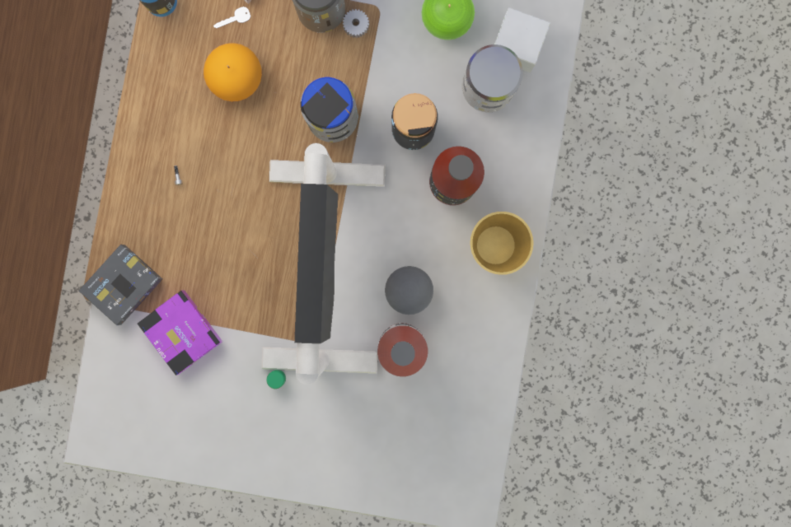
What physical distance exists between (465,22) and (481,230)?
282mm

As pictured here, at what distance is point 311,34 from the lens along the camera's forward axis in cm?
160.9

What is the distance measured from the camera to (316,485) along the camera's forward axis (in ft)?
5.244

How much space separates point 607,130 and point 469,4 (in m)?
1.037

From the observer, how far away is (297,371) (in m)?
1.356

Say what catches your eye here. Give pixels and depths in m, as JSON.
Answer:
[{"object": "gear", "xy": [353, 18], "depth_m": 1.591}, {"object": "jar", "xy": [414, 121], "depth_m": 1.469}]

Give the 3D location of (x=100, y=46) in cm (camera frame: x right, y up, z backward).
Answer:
(-64.0, 47.0, -249.3)

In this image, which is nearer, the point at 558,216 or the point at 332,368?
the point at 332,368

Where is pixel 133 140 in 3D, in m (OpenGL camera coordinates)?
(-0.366, 0.172, -1.606)

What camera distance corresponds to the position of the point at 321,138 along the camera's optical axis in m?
1.582

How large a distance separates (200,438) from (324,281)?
37.4 cm

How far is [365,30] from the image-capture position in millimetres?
1590

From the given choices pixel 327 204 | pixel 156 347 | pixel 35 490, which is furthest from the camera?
pixel 35 490

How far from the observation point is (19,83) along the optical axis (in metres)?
2.040

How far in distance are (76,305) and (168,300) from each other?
40.04 inches

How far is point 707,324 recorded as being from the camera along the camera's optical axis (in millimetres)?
2515

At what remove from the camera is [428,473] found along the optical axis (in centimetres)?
159.9
